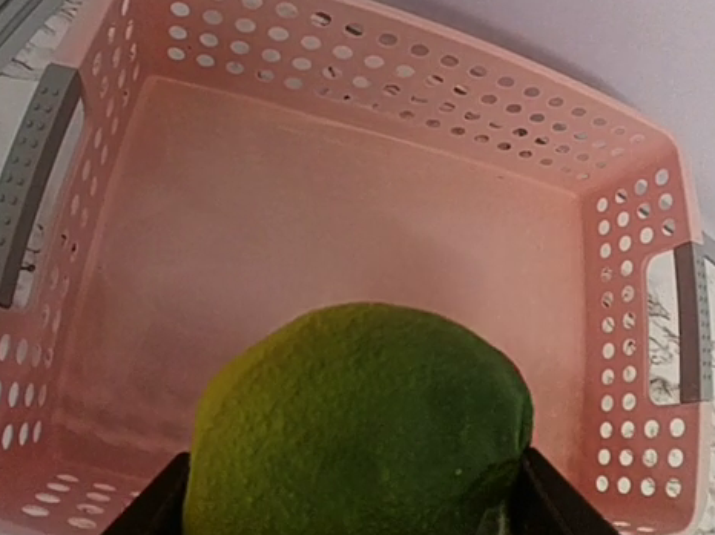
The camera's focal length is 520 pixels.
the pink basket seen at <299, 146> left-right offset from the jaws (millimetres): 28 left
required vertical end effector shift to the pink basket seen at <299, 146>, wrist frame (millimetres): 10 up
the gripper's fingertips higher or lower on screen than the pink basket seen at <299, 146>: lower
